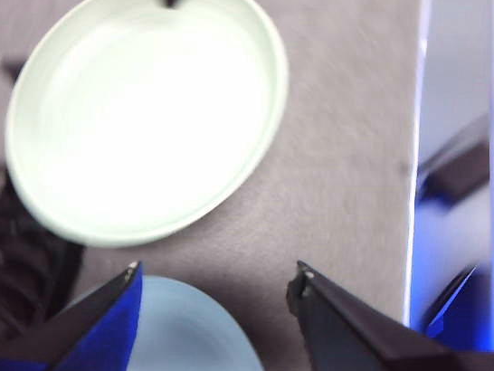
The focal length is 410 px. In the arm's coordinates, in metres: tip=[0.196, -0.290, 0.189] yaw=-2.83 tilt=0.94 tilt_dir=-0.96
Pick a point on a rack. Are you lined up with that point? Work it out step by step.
Rack: at (4, 247)
Going straight down, the gripper lands at: (327, 366)
Offset right in the picture ~ -0.236 m
Offset up in the picture ~ 0.096 m
Picture right, in the arm's axes = (cos(yaw), sin(yaw)) = (cos(-2.83), sin(-2.83)) = (-0.952, -0.307)
Picture up, in the arm's axes = (-sin(yaw), cos(yaw)) = (0.307, -0.952)
Move = offset right * picture right + offset up * picture up = -0.236 * (-0.952, -0.307) + 0.096 * (0.307, -0.952) = (0.254, -0.019) m
New position = tip + move = (0.196, -0.290) + (0.254, -0.019) = (0.450, -0.309) m
Length of the move = sqrt(0.254**2 + (-0.019)**2) = 0.255 m
Lined up (within 0.02 m)? 0.255 >= 0.02, so no
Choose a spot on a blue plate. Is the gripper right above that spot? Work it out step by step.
Blue plate: at (185, 356)
Going straight down, the gripper lands at: (327, 366)
Offset right in the picture ~ -0.098 m
Offset up in the picture ~ 0.011 m
Picture right, in the arm's axes = (cos(yaw), sin(yaw)) = (cos(-2.83), sin(-2.83)) = (-0.952, -0.307)
Picture up, in the arm's axes = (-sin(yaw), cos(yaw)) = (0.307, -0.952)
Move = offset right * picture right + offset up * picture up = -0.098 * (-0.952, -0.307) + 0.011 * (0.307, -0.952) = (0.097, 0.020) m
New position = tip + move = (0.196, -0.290) + (0.097, 0.020) = (0.293, -0.270) m
Length of the move = sqrt(0.097**2 + 0.020**2) = 0.099 m
Lined up (within 0.02 m)? 0.099 >= 0.02, so no
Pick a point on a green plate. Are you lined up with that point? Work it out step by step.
Green plate: at (147, 110)
Going straight down, the gripper lands at: (327, 366)
Offset right in the picture ~ -0.101 m
Offset up in the picture ~ 0.184 m
Picture right, in the arm's axes = (cos(yaw), sin(yaw)) = (cos(-2.83), sin(-2.83)) = (-0.952, -0.307)
Picture up, in the arm's axes = (-sin(yaw), cos(yaw)) = (0.307, -0.952)
Move = offset right * picture right + offset up * picture up = -0.101 * (-0.952, -0.307) + 0.184 * (0.307, -0.952) = (0.153, -0.144) m
New position = tip + move = (0.196, -0.290) + (0.153, -0.144) = (0.349, -0.434) m
Length of the move = sqrt(0.153**2 + (-0.144)**2) = 0.210 m
Lined up (within 0.02 m)? 0.210 >= 0.02, so no
